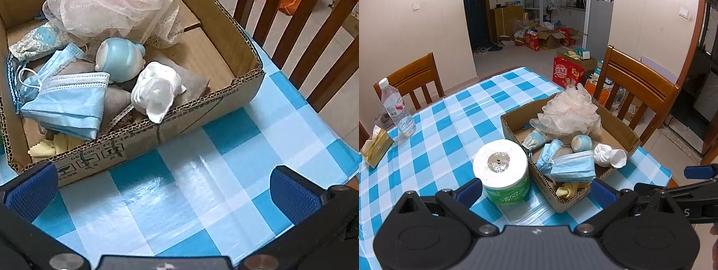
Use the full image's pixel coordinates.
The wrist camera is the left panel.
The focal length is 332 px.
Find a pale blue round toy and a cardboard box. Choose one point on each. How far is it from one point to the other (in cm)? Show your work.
Pale blue round toy: at (116, 54), depth ≈ 31.9 cm
Cardboard box: at (221, 51), depth ≈ 37.9 cm
Difference in the image plane ≈ 11.4 cm
Depth difference = 37.9 - 31.9 = 6.0 cm
Straight-line distance = √(difference in the image plane² + depth difference²) = √(11.4² + 6.0²) = 12.9 cm
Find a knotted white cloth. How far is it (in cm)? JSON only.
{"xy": [156, 90], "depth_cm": 27.8}
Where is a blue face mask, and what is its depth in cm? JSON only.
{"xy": [69, 103], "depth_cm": 27.5}
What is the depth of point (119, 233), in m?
0.290
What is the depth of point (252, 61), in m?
0.325
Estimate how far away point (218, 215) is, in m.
0.301
